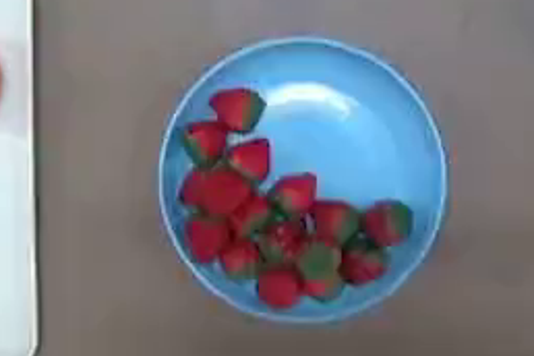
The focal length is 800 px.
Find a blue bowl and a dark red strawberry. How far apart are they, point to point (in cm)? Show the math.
Blue bowl: pixel (344, 119), depth ~ 56.4 cm
Dark red strawberry: pixel (205, 135), depth ~ 54.2 cm
Offset in the image plane ~ 9.6 cm
Depth offset = 56.4 - 54.2 = 2.2 cm
Total distance = sqrt(offset in the image plane**2 + depth offset**2) = sqrt(9.6**2 + 2.2**2) = 9.8 cm
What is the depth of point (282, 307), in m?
0.56
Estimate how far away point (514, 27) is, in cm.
55.5
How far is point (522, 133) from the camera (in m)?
0.57
